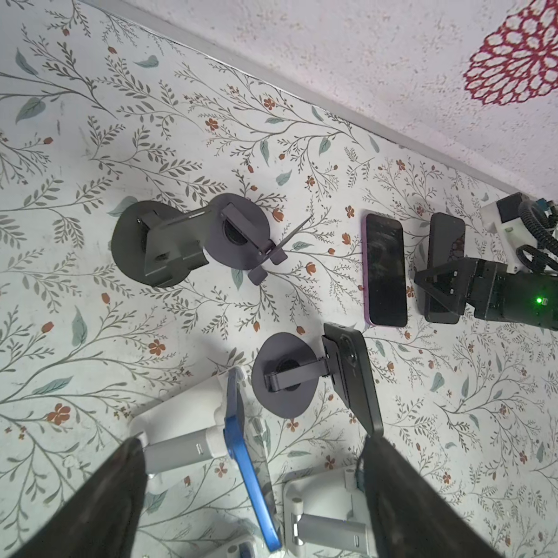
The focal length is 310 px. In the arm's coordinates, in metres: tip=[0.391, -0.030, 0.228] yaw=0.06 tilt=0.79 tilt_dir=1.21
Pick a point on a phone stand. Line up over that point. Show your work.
Phone stand: at (326, 506)
Where the gripper would land: (163, 390)
Error right in the picture ≈ 0.172 m
Error up in the picture ≈ -0.116 m
Picture right, in the arm's axes = (cos(yaw), sin(yaw)) = (cos(0.06), sin(0.06)) = (0.998, 0.060)
Picture up, in the arm's axes = (-sin(yaw), cos(yaw)) = (-0.060, 0.998)
Move = error right · picture right + error up · picture up = 0.172 · (0.998, 0.060) + (-0.116) · (-0.060, 0.998) = (0.179, -0.105) m
New position = tip + move = (0.391, -0.030) + (0.179, -0.105) = (0.570, -0.135) m
Distance to move = √(0.179² + (-0.105)²) = 0.208 m
Lined up before moving (within 0.02 m)? 0.208 ≥ 0.02, so no
